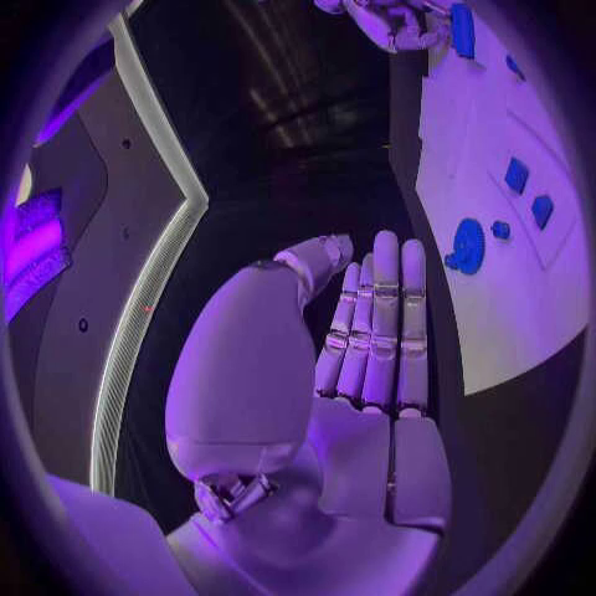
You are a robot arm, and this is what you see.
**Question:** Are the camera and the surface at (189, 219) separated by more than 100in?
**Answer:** no

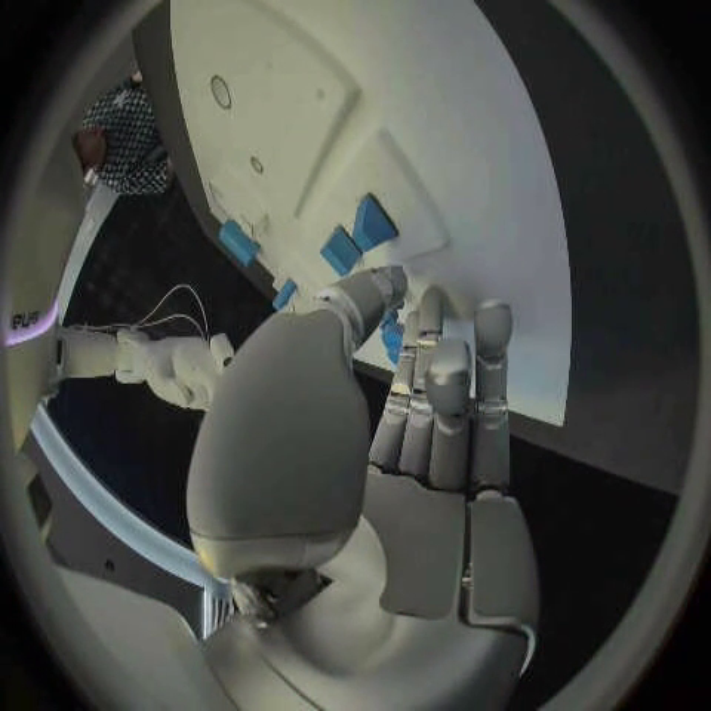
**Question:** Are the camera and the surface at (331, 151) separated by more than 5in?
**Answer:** no

